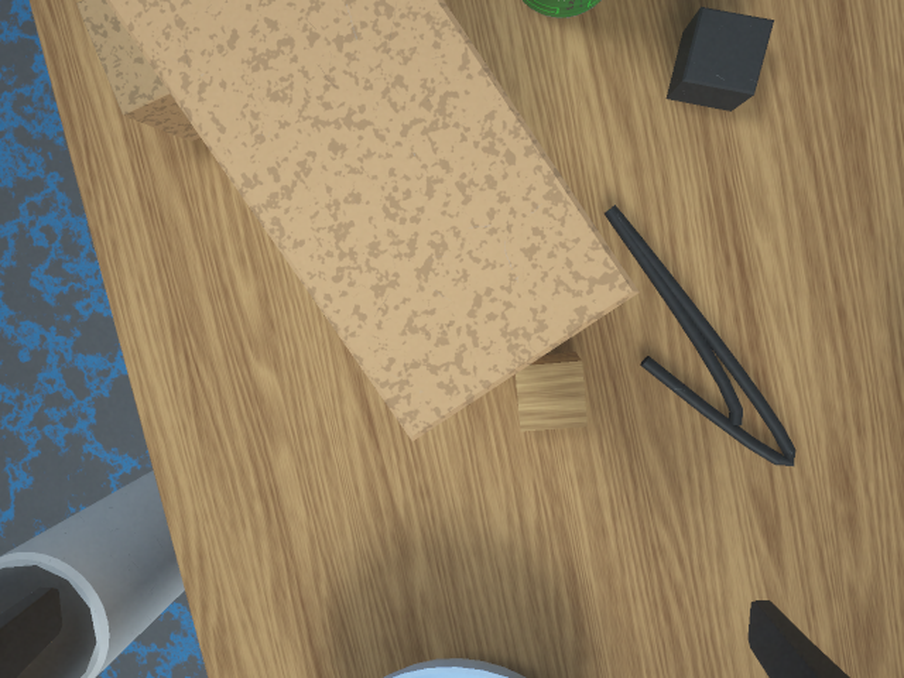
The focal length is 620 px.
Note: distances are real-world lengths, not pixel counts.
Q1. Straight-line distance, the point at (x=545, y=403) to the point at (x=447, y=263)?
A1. ~9 in

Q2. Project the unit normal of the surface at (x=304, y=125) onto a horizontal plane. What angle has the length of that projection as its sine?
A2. ~0°

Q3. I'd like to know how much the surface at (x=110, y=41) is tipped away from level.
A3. ~0°

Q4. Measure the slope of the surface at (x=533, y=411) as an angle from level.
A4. ~0°

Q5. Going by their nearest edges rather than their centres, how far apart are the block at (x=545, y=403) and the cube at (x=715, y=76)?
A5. ~5 in

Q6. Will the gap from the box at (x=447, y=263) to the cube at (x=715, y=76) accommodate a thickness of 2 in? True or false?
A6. True

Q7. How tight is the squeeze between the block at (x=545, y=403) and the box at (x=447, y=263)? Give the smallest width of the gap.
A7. ~1 in

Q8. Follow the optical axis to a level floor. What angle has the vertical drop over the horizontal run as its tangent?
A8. ~81°

